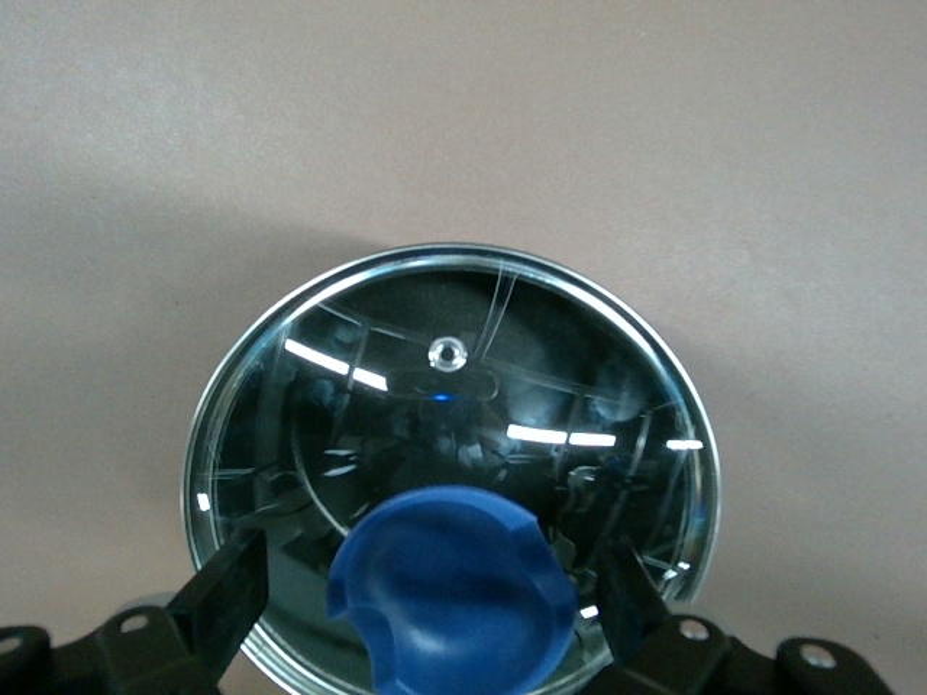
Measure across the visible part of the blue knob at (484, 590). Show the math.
Physical span ≈ 6.0 cm
Endpoints: (328, 590), (574, 590)
Apparent span = 574 − 328 = 246 px
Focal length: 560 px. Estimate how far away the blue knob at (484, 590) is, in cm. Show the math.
Depth = focal length × physical span / apparent span = 560 × 6.0 / 246 = 13.7 cm
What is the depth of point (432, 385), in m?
0.20
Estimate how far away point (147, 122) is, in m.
0.24
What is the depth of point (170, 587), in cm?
27.6
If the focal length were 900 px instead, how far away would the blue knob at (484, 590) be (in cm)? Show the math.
Depth = focal length × physical span / apparent span = 900 × 6.0 / 246 = 22.0 cm
